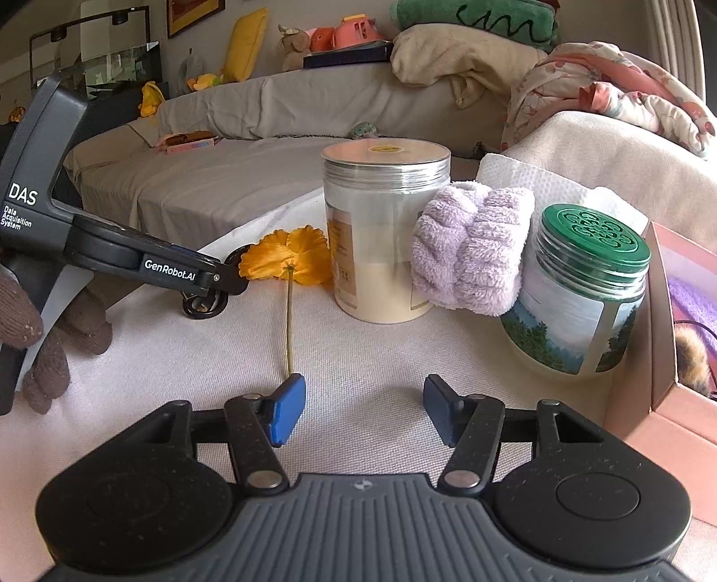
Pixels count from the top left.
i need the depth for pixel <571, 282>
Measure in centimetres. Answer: 13.5
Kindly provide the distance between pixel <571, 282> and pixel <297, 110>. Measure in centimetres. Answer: 124.1
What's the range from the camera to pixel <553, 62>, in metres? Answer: 0.415
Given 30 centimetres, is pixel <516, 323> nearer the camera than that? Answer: Yep.
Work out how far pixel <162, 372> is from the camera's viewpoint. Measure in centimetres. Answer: 18.1
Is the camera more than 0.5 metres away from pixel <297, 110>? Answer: Yep.
